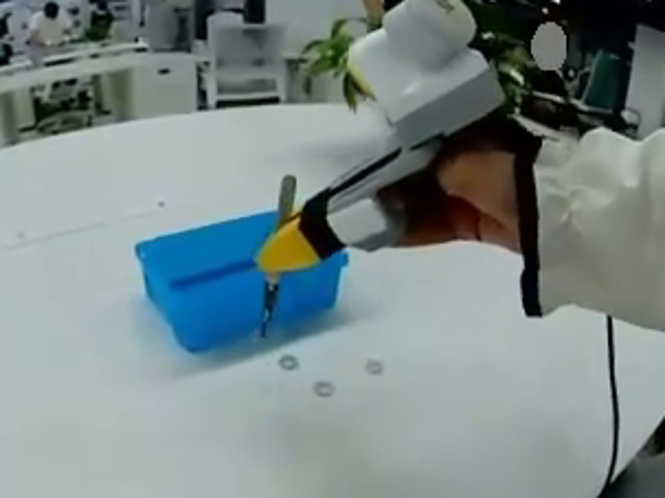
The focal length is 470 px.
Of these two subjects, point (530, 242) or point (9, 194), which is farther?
point (9, 194)

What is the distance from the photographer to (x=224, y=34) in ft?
8.337

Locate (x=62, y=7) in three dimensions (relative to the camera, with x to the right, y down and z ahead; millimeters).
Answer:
(-2685, -2830, 3992)

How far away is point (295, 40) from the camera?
327.5 cm

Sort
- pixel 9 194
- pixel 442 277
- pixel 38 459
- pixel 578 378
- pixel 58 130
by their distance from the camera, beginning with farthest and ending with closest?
1. pixel 58 130
2. pixel 9 194
3. pixel 442 277
4. pixel 578 378
5. pixel 38 459

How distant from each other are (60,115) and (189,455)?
4.364 m

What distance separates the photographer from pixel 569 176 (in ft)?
0.776

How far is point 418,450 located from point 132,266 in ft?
1.136

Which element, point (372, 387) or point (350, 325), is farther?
point (350, 325)

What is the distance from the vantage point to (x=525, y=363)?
1.339 ft

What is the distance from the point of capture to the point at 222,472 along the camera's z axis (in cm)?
26.6

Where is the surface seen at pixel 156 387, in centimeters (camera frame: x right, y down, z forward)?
(-13.2, 10.4, 32.2)

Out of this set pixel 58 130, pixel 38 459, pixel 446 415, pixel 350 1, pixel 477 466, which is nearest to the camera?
pixel 38 459

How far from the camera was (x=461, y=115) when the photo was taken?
23.0 cm

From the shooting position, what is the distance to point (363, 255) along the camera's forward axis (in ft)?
1.776

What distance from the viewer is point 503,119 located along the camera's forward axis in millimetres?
258

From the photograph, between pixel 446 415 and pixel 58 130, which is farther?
pixel 58 130

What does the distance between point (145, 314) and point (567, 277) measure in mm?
347

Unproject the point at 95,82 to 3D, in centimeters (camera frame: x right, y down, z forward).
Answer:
(-204.9, -163.3, 369.2)

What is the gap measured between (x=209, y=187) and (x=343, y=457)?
492mm

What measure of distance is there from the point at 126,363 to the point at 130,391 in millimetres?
33

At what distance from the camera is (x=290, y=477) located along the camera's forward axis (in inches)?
10.70

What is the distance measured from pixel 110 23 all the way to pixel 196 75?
2.750m
